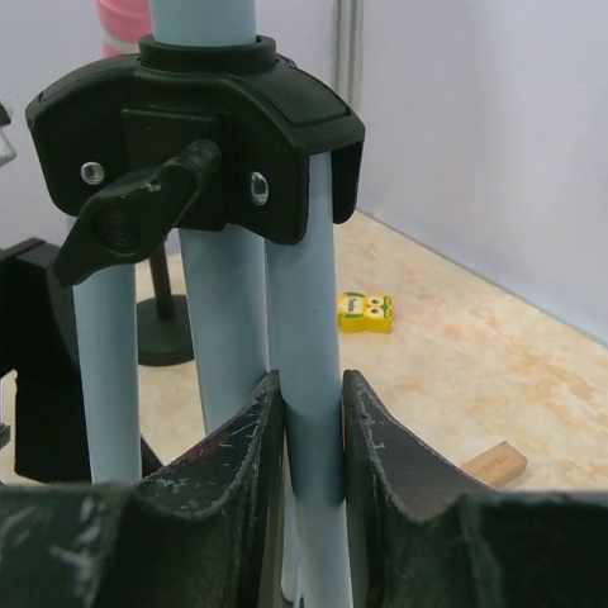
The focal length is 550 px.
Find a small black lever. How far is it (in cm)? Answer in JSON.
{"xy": [133, 212], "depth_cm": 10.4}
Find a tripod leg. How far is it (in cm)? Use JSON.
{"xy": [300, 272], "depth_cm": 11.6}
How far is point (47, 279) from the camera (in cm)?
18.7
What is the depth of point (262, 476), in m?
0.080
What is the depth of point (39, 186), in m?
0.630
